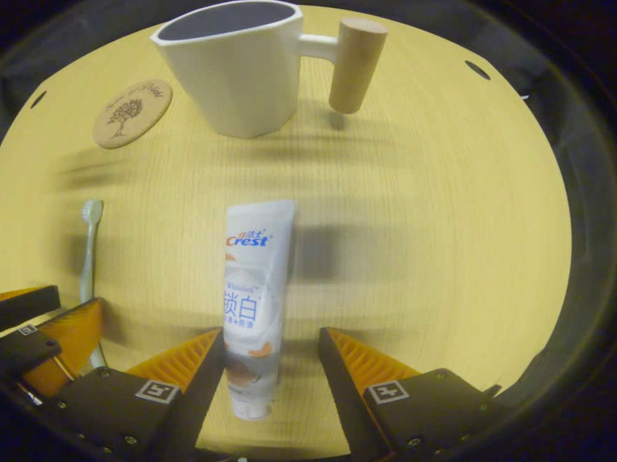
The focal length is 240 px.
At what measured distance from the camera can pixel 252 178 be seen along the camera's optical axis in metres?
0.148

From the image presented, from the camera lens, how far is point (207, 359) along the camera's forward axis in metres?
0.094

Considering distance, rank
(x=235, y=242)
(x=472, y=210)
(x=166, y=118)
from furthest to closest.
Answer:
1. (x=472, y=210)
2. (x=166, y=118)
3. (x=235, y=242)

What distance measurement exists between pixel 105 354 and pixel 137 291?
9.8 cm

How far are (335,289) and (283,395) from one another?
0.107m

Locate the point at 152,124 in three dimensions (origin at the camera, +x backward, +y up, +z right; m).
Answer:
(-0.140, 0.103, -0.126)

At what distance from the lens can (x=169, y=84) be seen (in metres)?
0.144

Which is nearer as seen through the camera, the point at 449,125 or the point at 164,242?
the point at 164,242

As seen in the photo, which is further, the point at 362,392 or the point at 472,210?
the point at 472,210

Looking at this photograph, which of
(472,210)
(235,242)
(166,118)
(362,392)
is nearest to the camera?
(362,392)

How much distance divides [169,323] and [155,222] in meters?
0.084

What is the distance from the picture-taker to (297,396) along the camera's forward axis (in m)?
0.136

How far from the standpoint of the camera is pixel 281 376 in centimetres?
13.6

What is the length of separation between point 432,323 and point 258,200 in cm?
17.0

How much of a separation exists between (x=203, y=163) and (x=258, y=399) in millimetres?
191

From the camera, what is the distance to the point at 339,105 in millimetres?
128

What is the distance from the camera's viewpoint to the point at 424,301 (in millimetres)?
152

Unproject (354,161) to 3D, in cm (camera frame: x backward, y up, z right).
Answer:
(-15.7, 5.6, 3.4)

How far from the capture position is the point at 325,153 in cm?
15.6

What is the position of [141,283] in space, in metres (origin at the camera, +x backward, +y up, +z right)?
(-0.130, -0.043, -0.119)

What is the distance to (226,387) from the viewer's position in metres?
0.129

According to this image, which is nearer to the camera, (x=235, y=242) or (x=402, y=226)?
(x=235, y=242)

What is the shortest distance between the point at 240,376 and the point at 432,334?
148mm
